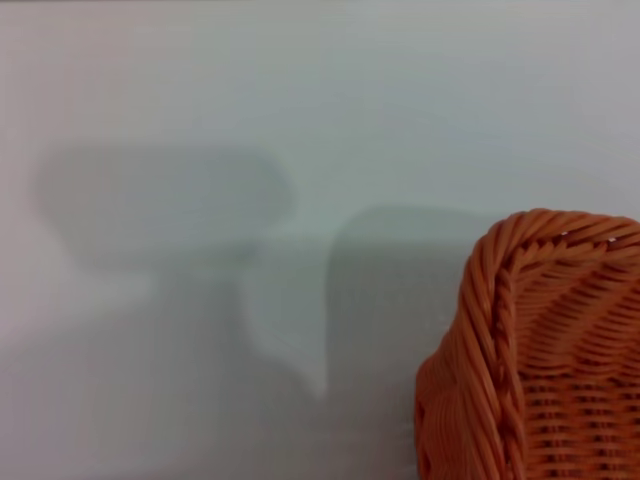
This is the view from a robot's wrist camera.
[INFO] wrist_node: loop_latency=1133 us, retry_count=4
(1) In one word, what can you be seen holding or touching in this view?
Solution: Nothing
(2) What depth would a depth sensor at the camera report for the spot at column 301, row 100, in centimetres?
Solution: Approx. 30.3 cm.
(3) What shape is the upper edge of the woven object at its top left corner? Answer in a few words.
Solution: Rounded and curved
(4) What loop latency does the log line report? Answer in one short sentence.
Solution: The log reports a loop latency of 1133 us.
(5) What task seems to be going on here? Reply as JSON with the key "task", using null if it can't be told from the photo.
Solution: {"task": null}
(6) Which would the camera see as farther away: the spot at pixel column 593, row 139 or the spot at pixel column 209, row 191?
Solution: The spot at pixel column 593, row 139.
